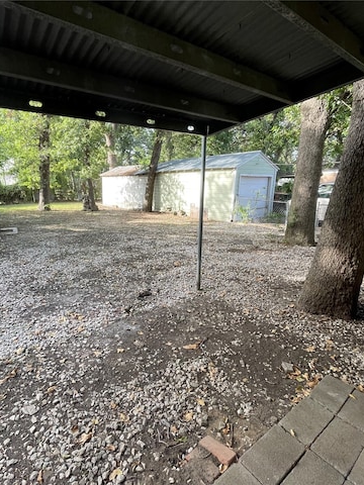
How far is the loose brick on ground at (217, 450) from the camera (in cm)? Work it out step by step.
Opposite edges: (204, 437), (233, 462)
True span ≈ 22.0 cm
Span in the image = √((233 - 204)² + (462 - 437)²) = 38 px
Focal length ≈ 260 px
Depth = focal length · true span / span in the image = 260 · 22.0 / 38 = 150.5 cm
